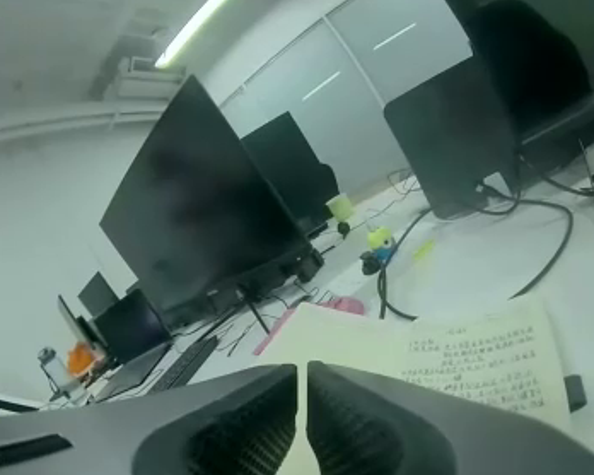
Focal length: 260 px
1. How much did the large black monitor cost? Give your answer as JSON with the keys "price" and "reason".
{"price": null, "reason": "The photo can't show what the monitor cost."}
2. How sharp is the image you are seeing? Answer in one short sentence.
The image is rather soft and blurry, with little fine detail.
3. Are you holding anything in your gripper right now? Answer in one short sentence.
No, I can't see anything held between my gripper's fingers.
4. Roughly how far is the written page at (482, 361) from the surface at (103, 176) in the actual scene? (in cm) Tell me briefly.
Roughly 373cm in a straight line.
